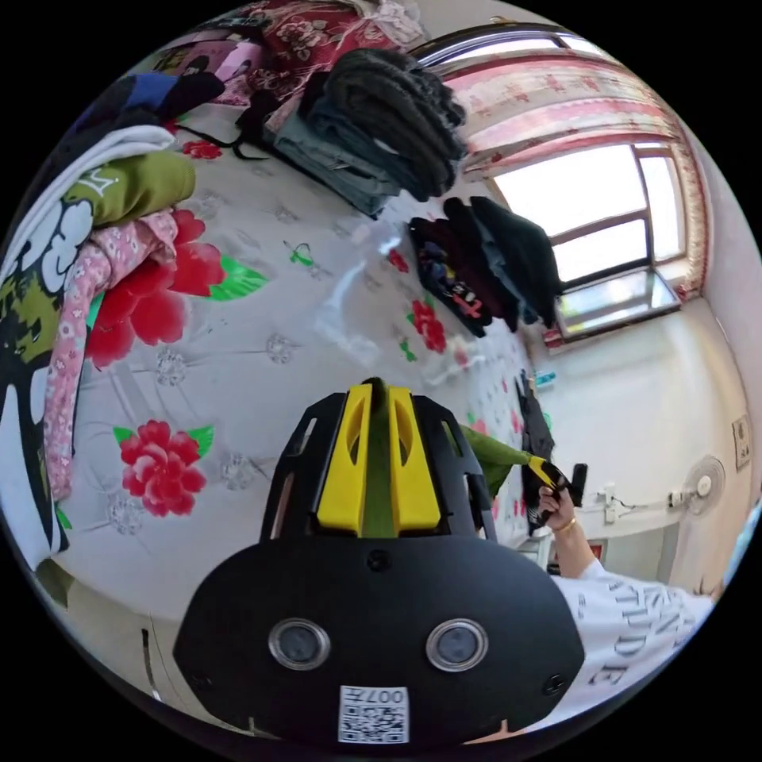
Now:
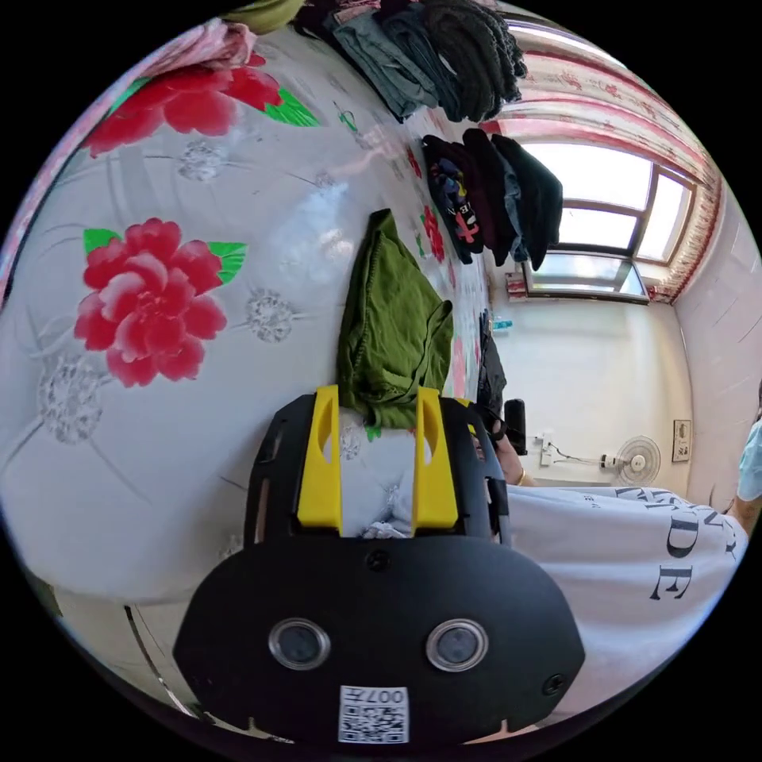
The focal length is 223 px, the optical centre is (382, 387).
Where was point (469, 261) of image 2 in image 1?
[483, 334]
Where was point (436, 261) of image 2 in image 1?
[436, 354]
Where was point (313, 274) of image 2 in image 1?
[271, 432]
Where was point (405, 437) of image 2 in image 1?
hidden
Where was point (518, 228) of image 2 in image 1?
[517, 292]
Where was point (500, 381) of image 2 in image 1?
[546, 444]
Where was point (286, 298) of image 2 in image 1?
[248, 456]
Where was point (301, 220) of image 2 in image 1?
[256, 391]
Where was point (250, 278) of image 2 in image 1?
[219, 449]
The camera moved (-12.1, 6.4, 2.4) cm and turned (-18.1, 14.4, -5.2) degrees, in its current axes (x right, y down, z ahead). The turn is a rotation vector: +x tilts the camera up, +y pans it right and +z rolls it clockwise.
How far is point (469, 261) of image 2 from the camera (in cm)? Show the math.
Match in image 1: (483, 334)
Lens distortion: too large to triangulate
Estimated depth ≈ 77.1 cm
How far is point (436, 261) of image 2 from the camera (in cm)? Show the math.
Match in image 1: (436, 354)
Lens distortion: too large to triangulate
Estimated depth ≈ 49.0 cm
